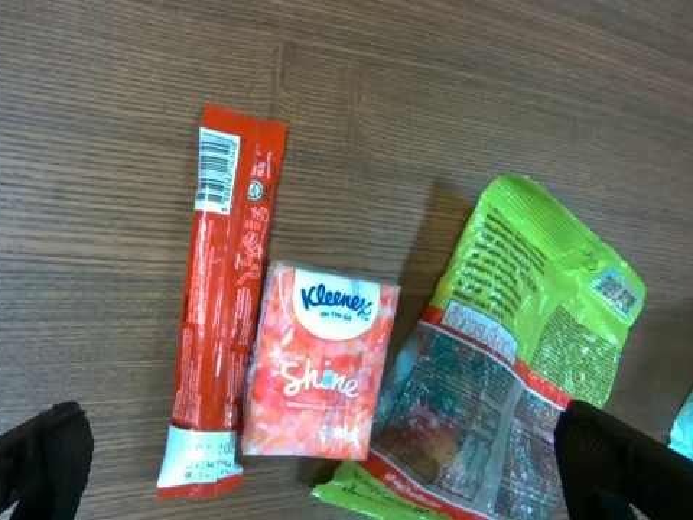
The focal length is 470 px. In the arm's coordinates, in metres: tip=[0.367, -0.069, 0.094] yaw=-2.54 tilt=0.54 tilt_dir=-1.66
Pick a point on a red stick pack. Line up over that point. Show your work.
Red stick pack: at (243, 142)
Where the gripper would land: (237, 335)
Gap right in the picture ~ 0.004 m
Gap up in the picture ~ 0.076 m
Picture right, in the arm's axes = (cos(yaw), sin(yaw)) = (cos(-2.54), sin(-2.54)) = (-0.824, -0.566)
Picture up, in the arm's axes = (-sin(yaw), cos(yaw)) = (0.566, -0.824)
Move = gap right * picture right + gap up * picture up = 0.004 * (-0.824, -0.566) + 0.076 * (0.566, -0.824) = (0.040, -0.065) m
New position = tip + move = (0.367, -0.069) + (0.040, -0.065) = (0.407, -0.134) m
Distance to move = sqrt(0.040**2 + (-0.065)**2) = 0.076 m
Lined up before the move (within 0.02 m)? 0.076 >= 0.02, so no
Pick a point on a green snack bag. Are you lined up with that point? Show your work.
Green snack bag: at (513, 347)
Where the gripper would land: (237, 335)
Gap right in the picture ~ 0.129 m
Gap up in the picture ~ -0.012 m
Picture right, in the arm's axes = (cos(yaw), sin(yaw)) = (cos(-2.54), sin(-2.54)) = (-0.824, -0.566)
Picture up, in the arm's axes = (-sin(yaw), cos(yaw)) = (0.566, -0.824)
Move = gap right * picture right + gap up * picture up = 0.129 * (-0.824, -0.566) + (-0.012) * (0.566, -0.824) = (-0.113, -0.063) m
New position = tip + move = (0.367, -0.069) + (-0.113, -0.063) = (0.254, -0.132) m
Distance to move = sqrt((-0.113)**2 + (-0.063)**2) = 0.129 m
Lined up (within 0.02 m)? 0.129 >= 0.02, so no
